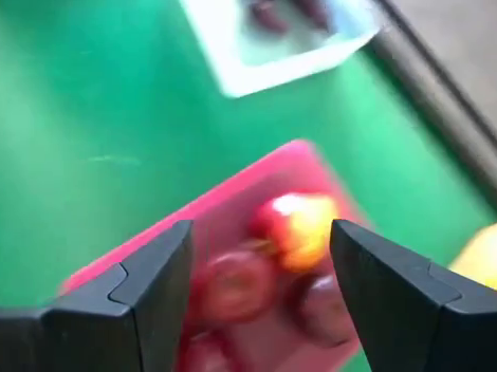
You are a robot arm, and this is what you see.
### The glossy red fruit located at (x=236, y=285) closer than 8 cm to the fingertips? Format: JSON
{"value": false}

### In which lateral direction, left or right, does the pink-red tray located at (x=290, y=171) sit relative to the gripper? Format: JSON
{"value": "right"}

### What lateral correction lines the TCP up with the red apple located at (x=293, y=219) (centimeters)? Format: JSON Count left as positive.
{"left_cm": -3.8}

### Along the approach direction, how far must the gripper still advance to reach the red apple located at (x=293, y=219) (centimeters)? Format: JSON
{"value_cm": 18.7}

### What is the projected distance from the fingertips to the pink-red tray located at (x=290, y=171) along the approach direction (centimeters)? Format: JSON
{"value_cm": 25.1}

